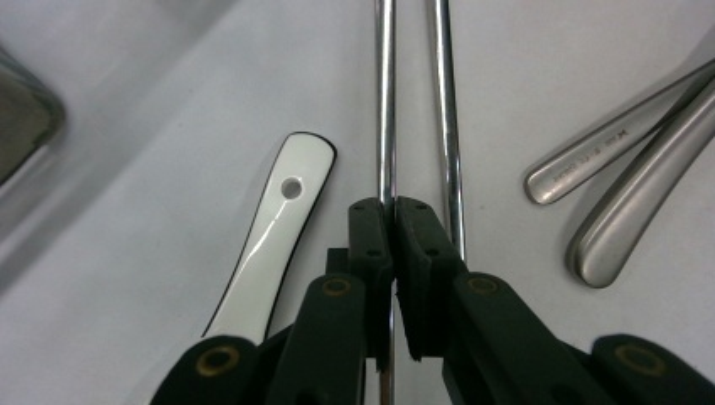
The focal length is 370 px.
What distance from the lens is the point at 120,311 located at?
11.7 centimetres

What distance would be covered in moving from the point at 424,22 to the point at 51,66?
0.12 meters

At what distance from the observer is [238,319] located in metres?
0.11

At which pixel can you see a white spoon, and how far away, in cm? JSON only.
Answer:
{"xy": [275, 228], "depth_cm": 11.2}

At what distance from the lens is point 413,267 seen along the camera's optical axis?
0.08 meters

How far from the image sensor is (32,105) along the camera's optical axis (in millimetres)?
106

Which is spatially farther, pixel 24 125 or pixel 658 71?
pixel 658 71

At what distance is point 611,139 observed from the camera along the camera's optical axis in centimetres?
12.5

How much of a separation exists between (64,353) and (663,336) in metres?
0.20

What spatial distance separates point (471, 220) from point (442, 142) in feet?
0.09

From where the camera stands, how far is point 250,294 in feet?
0.36

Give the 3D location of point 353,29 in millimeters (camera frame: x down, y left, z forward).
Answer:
(-59, 1, 123)

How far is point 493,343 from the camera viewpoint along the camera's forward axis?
5.3cm

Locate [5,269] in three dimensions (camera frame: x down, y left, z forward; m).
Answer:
(0.021, 0.112, 0.116)

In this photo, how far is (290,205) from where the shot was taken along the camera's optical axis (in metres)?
0.11

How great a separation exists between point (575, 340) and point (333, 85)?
0.12 metres
